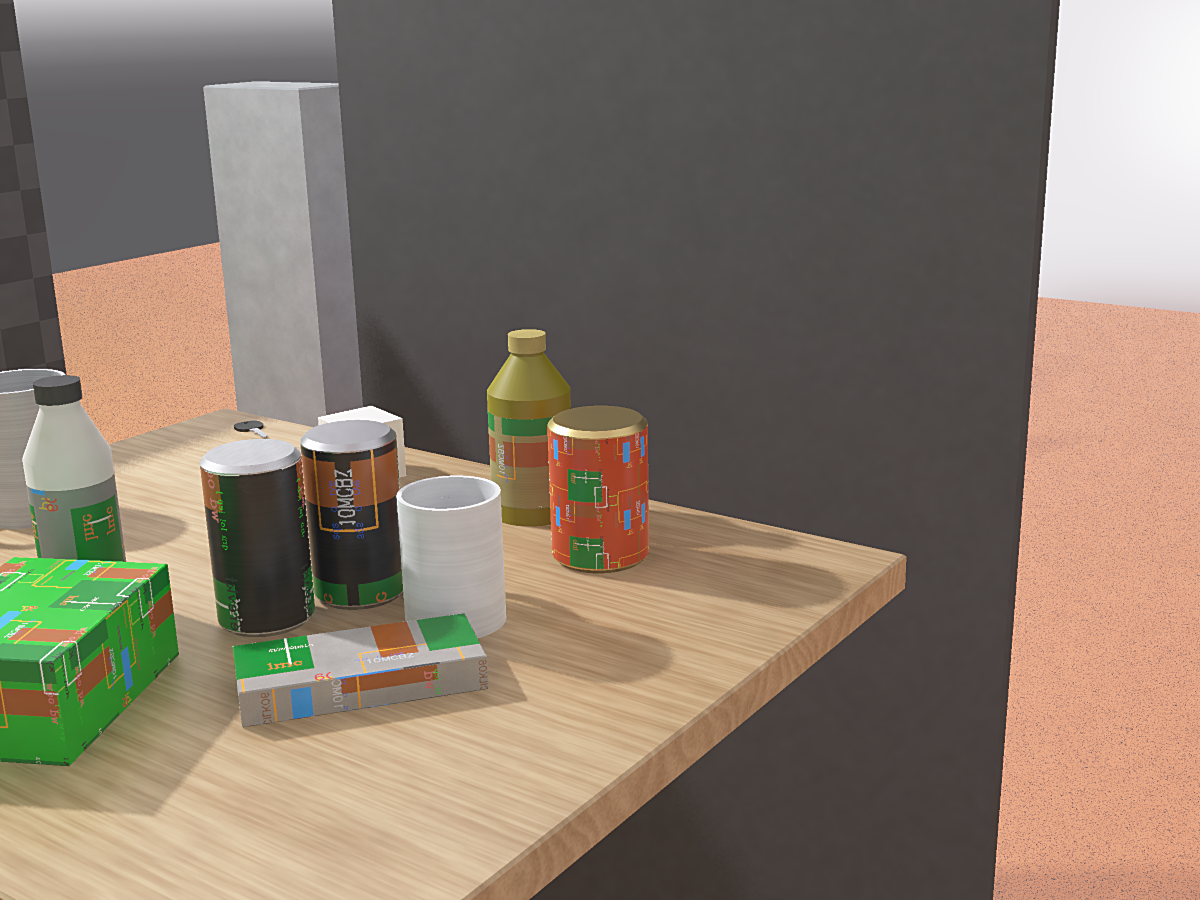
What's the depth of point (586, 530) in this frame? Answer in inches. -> about 40.7 inches
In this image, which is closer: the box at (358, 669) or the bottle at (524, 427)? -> the box
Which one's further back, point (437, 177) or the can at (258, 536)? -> point (437, 177)
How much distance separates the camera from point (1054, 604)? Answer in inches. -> about 104.6 inches
